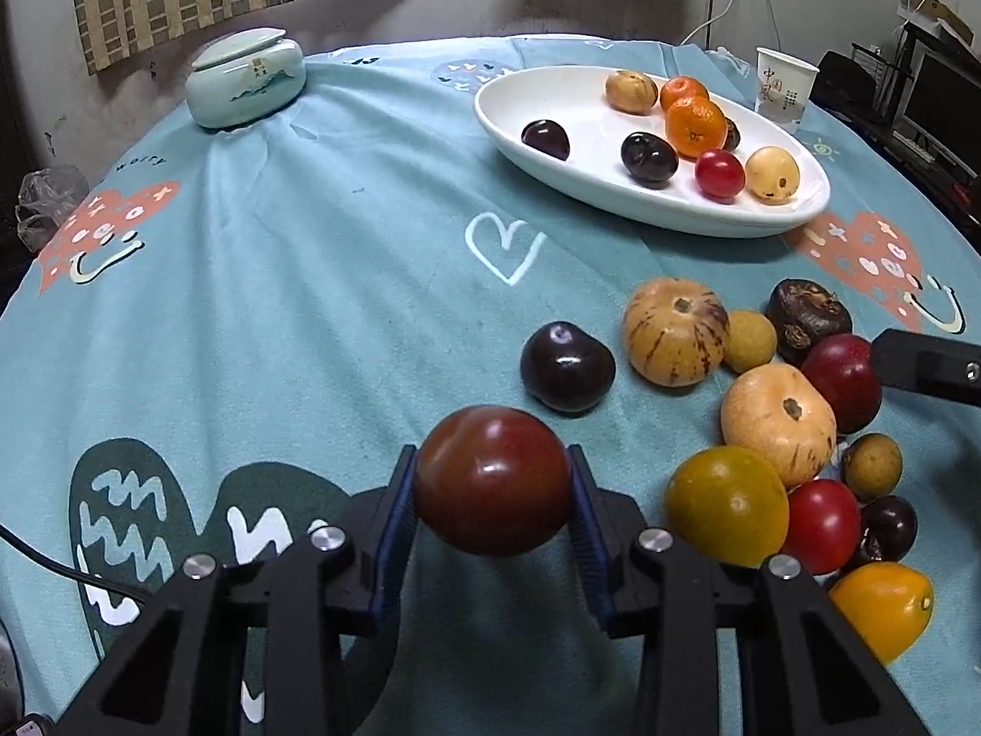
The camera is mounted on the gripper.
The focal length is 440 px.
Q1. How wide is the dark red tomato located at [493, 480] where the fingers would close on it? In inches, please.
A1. 1.4

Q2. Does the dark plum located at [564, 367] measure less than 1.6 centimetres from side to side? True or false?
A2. false

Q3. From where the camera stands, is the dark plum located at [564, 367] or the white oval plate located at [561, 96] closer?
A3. dark plum

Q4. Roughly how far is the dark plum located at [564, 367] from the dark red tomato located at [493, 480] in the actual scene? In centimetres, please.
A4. 6.2

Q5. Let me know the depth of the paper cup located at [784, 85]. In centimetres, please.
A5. 31.8

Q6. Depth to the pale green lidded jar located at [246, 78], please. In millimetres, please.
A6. 323

